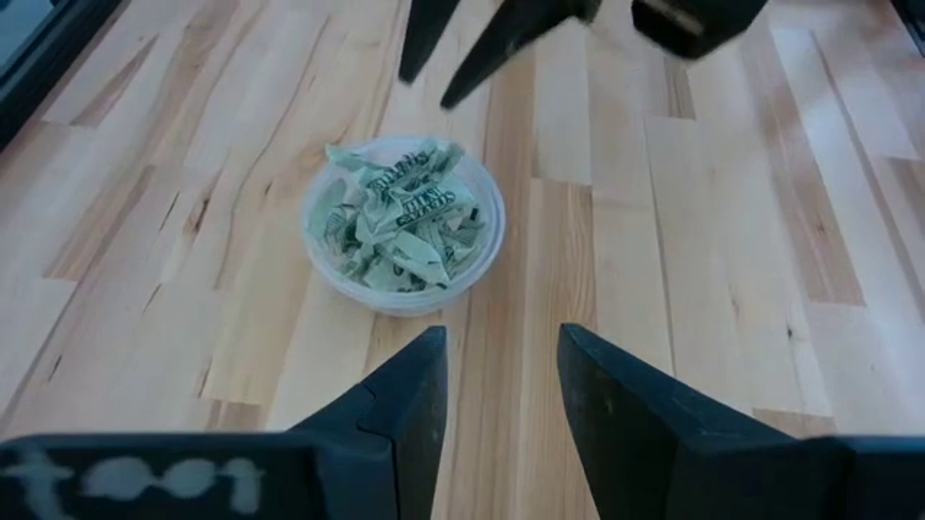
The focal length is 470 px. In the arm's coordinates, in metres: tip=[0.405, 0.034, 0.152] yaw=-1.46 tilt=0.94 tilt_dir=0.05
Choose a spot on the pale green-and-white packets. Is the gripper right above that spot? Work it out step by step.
Pale green-and-white packets: pixel (402, 217)
Going straight down, the gripper lands at: (466, 469)
Error right in the picture: about -0.036 m
Error up in the picture: about 0.108 m
Picture right, in the arm's axes = (cos(yaw), sin(yaw)) = (cos(-1.46), sin(-1.46)) = (0.111, -0.994)
Picture up, in the arm's axes = (-sin(yaw), cos(yaw)) = (0.994, 0.111)
Move = error right * picture right + error up * picture up = -0.036 * (0.111, -0.994) + 0.108 * (0.994, 0.111) = (0.103, 0.048) m
Goal = tip + move = (0.405, 0.034) + (0.103, 0.048) = (0.508, 0.082) m
Distance to move = sqrt(0.103^2 + 0.048^2) = 0.114 m
Lined up (within 0.02 m)? 0.114 >= 0.02, so no
